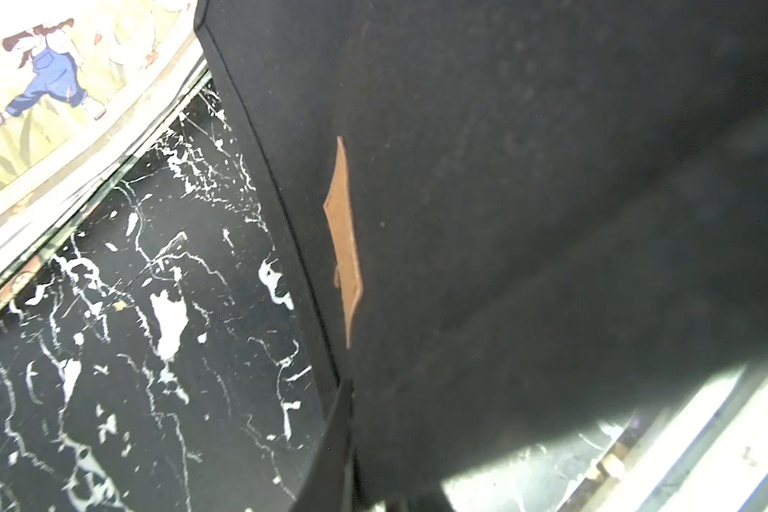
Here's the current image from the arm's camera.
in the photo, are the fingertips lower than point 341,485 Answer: no
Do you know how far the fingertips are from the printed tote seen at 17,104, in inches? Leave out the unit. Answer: 13.3
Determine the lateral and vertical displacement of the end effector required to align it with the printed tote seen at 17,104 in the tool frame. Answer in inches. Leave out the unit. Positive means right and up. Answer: [-10.7, 1.8]
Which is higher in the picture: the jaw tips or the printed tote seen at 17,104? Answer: the printed tote seen at 17,104
